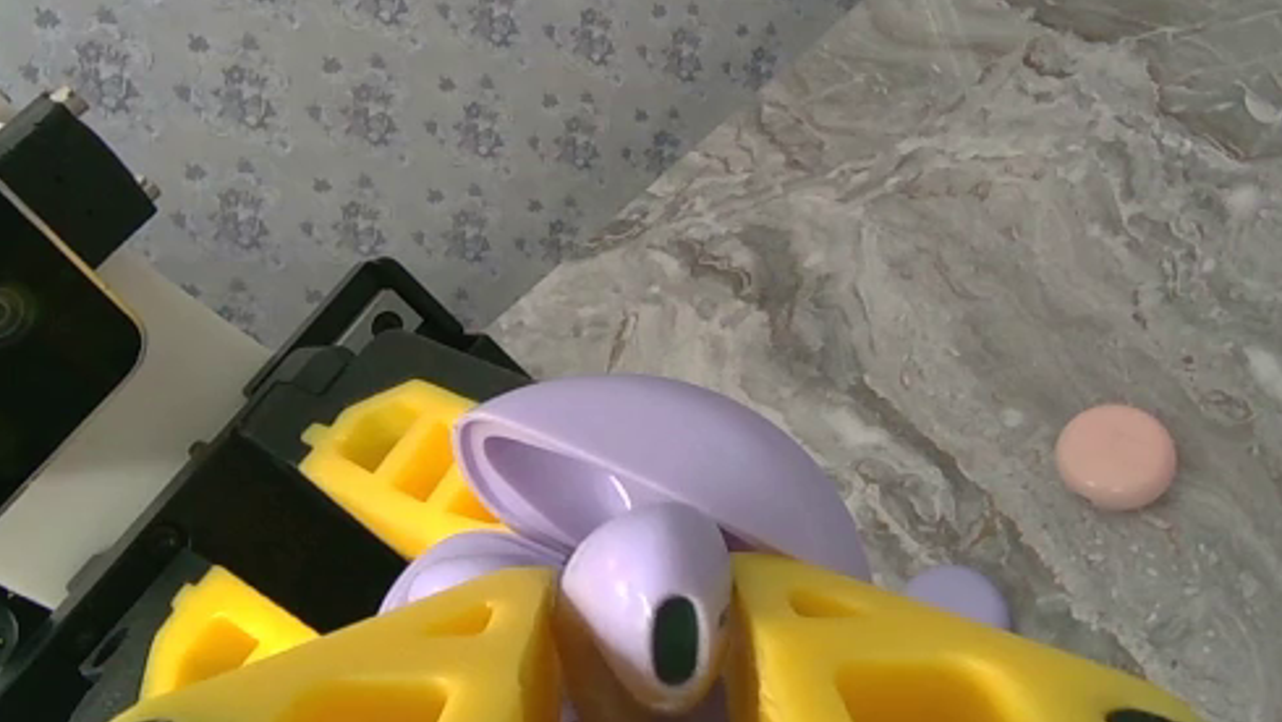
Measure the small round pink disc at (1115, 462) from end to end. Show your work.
Actual size ≈ 4.6 cm
Edge pixels: (1115, 406), (1115, 508)
Apparent size = 508 − 406 = 102 px
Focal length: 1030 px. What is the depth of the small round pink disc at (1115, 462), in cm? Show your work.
Depth = focal length × actual size ÷ apparent size = 1030 × 4.6 ÷ 102 = 46.5 cm
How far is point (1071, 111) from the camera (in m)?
0.637
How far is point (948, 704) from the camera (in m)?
0.071
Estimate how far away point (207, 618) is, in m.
0.129
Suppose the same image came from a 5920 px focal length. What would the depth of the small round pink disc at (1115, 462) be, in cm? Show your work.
Depth = focal length × actual size ÷ apparent size = 5920 × 4.6 ÷ 102 = 267.0 cm
